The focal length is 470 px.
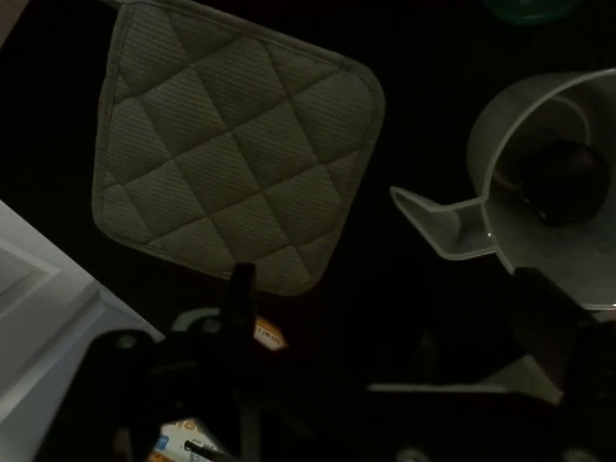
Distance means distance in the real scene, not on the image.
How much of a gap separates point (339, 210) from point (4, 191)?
0.990 feet

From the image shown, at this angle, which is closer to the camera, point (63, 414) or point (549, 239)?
point (63, 414)

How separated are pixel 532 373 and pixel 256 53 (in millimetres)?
368

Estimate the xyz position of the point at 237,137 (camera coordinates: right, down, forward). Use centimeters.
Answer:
(-5.5, -7.2, 36.3)

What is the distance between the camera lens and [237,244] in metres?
0.40

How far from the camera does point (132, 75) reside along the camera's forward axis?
35.2 cm

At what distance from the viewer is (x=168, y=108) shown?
0.36 m

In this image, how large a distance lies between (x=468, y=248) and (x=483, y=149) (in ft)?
0.20

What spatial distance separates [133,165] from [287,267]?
0.506ft

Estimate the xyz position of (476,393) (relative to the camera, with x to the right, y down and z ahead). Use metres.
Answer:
(0.034, 0.033, 0.097)

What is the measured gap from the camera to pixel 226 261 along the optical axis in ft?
1.34

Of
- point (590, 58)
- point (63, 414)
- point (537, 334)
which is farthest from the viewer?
point (590, 58)

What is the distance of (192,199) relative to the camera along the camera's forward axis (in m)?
0.39

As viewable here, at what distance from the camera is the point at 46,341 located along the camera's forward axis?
1011 millimetres

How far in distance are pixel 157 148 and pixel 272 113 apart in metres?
0.10

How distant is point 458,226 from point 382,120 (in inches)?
4.39

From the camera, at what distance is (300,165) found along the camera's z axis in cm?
36.7

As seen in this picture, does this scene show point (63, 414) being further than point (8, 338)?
No

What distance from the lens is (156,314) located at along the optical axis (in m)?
0.45

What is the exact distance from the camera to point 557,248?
1.070ft

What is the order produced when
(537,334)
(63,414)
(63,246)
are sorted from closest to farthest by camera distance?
(63,414) → (537,334) → (63,246)

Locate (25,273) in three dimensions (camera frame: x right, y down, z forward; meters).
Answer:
(-0.686, 0.104, 1.122)

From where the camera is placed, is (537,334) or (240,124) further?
(240,124)
